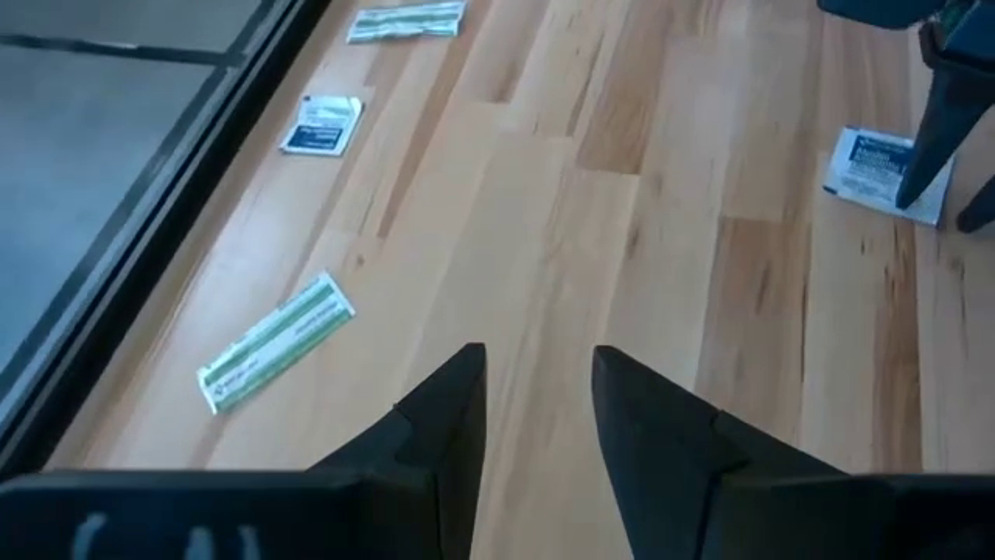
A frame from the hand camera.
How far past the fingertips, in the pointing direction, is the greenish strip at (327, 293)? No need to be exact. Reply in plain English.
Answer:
In the pointing direction, the distance still to close between the jaws and the greenish strip at (327, 293) is 17 centimeters.
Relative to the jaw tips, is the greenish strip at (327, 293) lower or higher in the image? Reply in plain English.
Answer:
The greenish strip at (327, 293) is higher in the image.
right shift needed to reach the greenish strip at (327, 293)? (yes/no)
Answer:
no
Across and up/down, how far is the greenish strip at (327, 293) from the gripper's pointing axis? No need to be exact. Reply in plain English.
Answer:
To center the greenish strip at (327, 293) on the tool axis, the gripper moves 11 centimeters left and 5 centimeters down.
